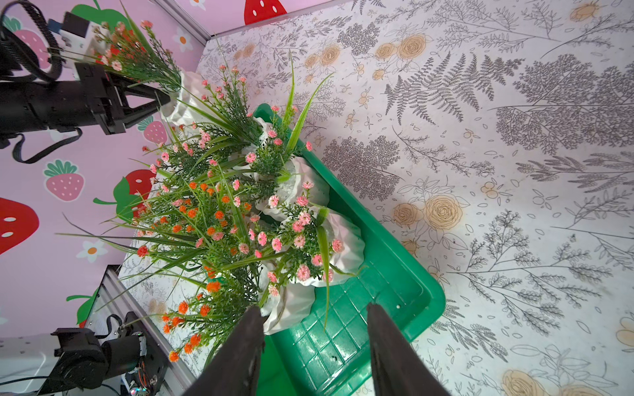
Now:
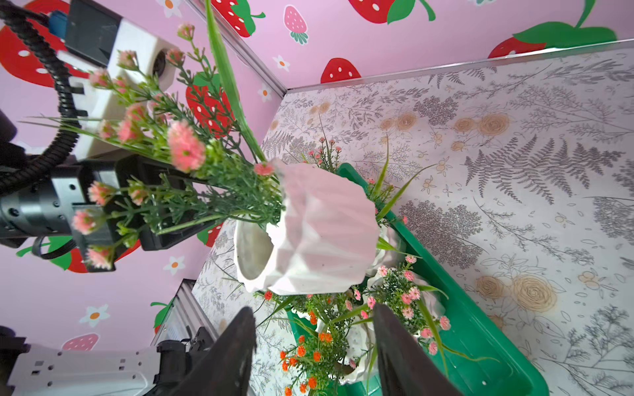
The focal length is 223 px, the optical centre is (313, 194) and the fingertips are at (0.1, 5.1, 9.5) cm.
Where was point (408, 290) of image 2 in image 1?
[298, 216]
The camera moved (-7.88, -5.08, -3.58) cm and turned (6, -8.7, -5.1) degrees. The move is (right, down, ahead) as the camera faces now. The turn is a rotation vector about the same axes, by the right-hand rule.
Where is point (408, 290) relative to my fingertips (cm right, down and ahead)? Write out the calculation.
Same point in image 1: (298, 216)
Lens distortion: small
Corrected for the turn = (298, 216) rotated by (-6, 8.7, 5.1) degrees = (329, 240)
Shift in x = 329 − 408 = -79 px
Pixels from centre = 329 − 313 = 16 px
Depth = (focal length × move right − pixels from centre × move ahead) ÷ shift = (223 × (-7.88) − 16 × (-3.58)) ÷ (-79) = (-1757.24 − (-57.28)) ÷ (-79) = -1699.96 ÷ (-79) = 21.5 cm
Right of the camera ≈ 9.2 cm
Down from the camera ≈ 8.7 cm
From the fingertips = (right, down, depth) − fingertips = (9.2, 8.7, 21.5) − (0.1, 5.1, 9.5) = (9.1, 3.6, 12.0) cm
Is that point where the fingertips would close? no
